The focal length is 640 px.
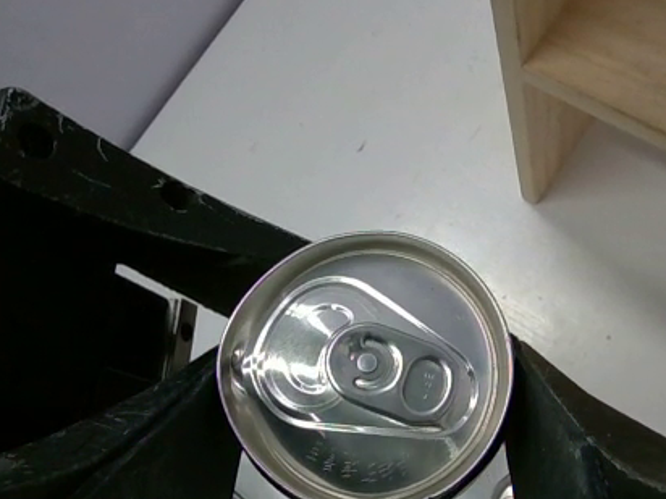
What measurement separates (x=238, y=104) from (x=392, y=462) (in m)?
0.593

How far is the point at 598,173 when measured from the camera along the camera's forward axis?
1.689 feet

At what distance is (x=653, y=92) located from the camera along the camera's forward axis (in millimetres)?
306

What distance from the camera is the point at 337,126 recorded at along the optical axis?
2.017ft

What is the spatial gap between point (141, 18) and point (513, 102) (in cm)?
40.3

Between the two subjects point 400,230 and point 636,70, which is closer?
point 636,70

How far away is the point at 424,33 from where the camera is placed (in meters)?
0.611

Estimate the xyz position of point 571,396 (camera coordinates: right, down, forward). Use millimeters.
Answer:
(37, 23, 95)

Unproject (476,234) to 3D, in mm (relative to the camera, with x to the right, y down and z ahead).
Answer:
(123, -12, 537)

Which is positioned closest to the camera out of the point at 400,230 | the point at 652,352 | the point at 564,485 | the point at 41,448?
the point at 564,485

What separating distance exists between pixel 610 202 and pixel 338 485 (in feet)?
1.523

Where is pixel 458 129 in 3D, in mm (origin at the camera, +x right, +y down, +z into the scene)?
(114, -108, 571)

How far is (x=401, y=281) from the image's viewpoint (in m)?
0.122

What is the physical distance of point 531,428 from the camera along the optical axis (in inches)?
3.41

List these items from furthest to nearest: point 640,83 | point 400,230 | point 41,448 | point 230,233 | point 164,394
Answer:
point 400,230, point 640,83, point 230,233, point 164,394, point 41,448

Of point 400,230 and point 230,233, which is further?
point 400,230

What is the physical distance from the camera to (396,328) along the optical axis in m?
0.117

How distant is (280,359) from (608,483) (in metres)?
0.089

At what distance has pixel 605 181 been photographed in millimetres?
511

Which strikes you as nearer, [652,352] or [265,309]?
[265,309]

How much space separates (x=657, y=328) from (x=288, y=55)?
436mm

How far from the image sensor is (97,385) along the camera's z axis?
16.0 centimetres

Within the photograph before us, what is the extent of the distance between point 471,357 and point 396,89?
52.2 cm
